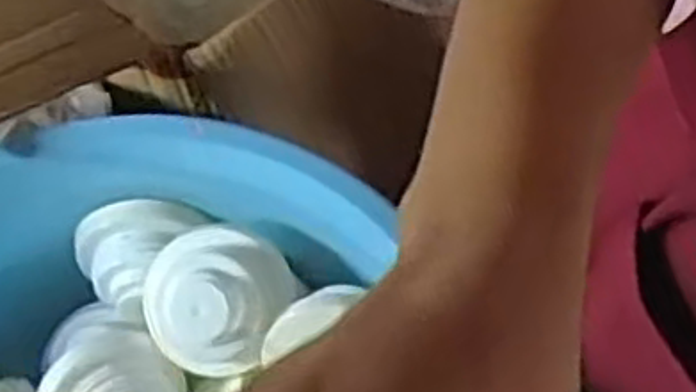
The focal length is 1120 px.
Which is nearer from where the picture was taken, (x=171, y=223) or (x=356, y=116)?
(x=171, y=223)

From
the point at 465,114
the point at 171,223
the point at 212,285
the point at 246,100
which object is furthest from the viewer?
the point at 246,100

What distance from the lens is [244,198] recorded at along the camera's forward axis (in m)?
0.623

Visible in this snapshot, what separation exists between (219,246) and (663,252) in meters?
0.231

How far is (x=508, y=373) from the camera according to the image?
228 mm

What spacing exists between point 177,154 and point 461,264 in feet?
1.238

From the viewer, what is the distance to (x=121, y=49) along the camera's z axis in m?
0.667

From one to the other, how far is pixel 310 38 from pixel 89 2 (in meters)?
0.138

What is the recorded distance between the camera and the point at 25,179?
0.605 metres

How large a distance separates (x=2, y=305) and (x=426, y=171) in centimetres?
43.8

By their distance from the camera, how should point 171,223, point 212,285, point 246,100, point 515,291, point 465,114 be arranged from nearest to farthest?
point 515,291 < point 465,114 < point 212,285 < point 171,223 < point 246,100

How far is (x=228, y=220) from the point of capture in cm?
64.3

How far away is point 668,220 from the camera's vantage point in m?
0.501

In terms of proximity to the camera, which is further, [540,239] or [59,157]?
[59,157]

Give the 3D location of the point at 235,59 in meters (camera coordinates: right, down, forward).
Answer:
(-0.070, -0.085, 0.706)

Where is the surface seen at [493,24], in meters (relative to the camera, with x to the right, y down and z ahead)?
(0.041, -0.048, 0.311)

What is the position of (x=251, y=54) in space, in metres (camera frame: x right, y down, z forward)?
(-0.061, -0.090, 0.714)

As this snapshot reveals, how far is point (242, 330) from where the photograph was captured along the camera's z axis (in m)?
0.588

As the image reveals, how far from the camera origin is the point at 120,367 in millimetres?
615

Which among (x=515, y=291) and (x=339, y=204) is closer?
(x=515, y=291)

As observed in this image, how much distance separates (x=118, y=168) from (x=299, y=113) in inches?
7.05

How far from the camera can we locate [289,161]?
0.591 m

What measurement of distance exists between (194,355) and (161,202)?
0.095m
